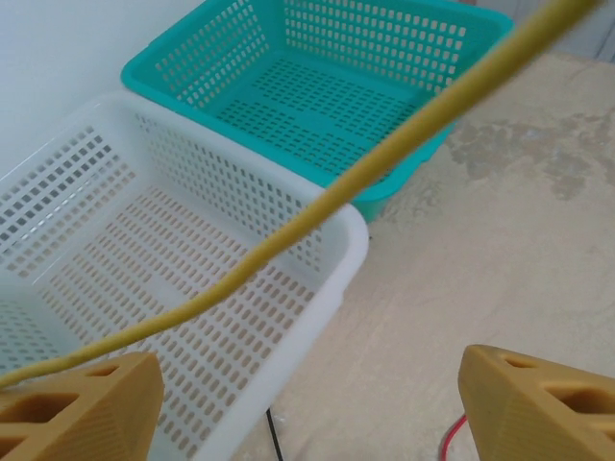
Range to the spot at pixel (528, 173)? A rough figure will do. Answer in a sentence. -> The spot at pixel (528, 173) sits about 39cm away.
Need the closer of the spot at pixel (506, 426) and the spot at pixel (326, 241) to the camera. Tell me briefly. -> The spot at pixel (506, 426), I think.
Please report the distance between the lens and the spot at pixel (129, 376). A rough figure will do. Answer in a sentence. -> That's 8cm.
